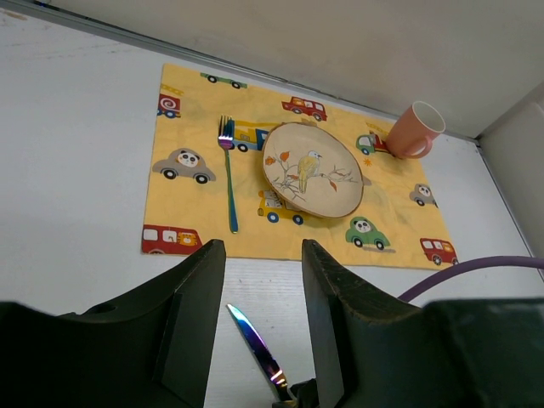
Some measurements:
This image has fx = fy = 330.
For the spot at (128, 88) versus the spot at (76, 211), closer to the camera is the spot at (76, 211).
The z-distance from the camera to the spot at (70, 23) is 0.558 m.
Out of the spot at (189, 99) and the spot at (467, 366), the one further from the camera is the spot at (189, 99).
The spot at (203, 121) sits 0.557 m from the camera.
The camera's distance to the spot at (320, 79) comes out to 0.737 m.
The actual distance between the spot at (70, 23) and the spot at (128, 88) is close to 0.165 m.
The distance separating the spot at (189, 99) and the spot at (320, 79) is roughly 0.313 m.
